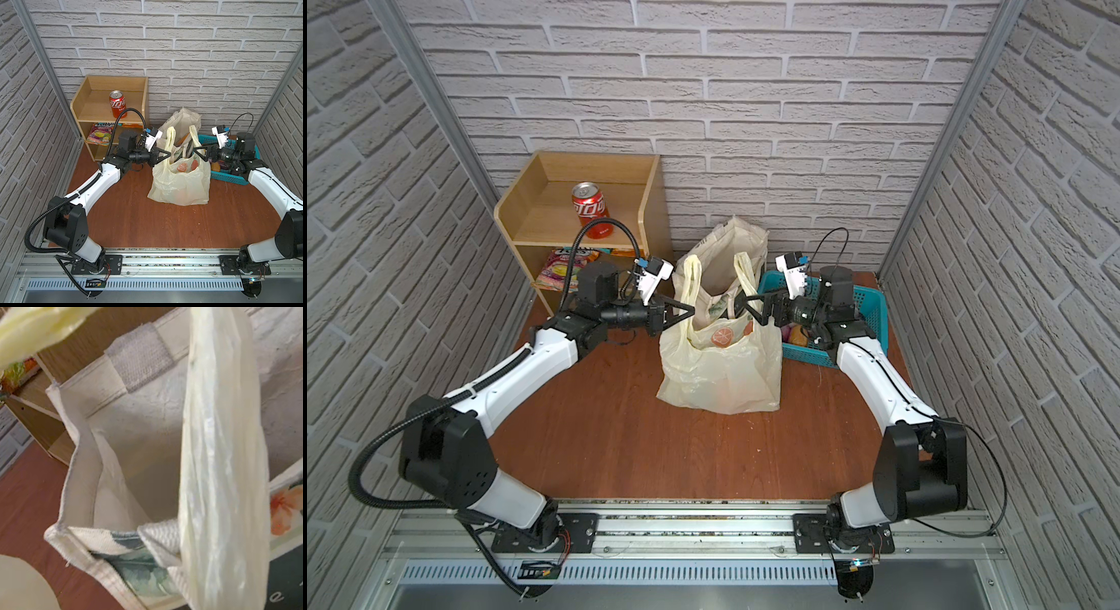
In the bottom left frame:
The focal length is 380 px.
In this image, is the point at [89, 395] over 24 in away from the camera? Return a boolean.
false
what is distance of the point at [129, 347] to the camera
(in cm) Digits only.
27.4
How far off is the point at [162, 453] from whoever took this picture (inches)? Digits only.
12.1
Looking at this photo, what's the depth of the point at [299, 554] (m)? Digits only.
0.238
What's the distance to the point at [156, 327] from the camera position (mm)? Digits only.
275
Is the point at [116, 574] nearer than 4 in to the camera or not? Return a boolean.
false
